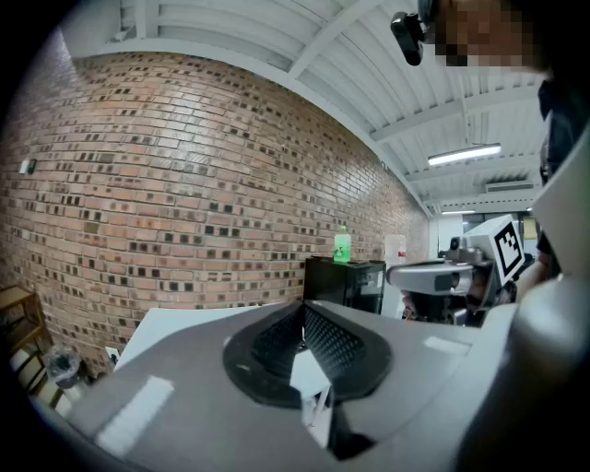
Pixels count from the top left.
far object the point at (348, 169) vs the point at (290, 227): the point at (348, 169)
the point at (241, 109) vs the point at (373, 135) farther: the point at (373, 135)
camera distance difference the point at (305, 279) vs the point at (253, 235): 7 inches
depth reading for the point at (341, 281): 26 inches
range the point at (348, 169) to the point at (305, 279): 45 inches
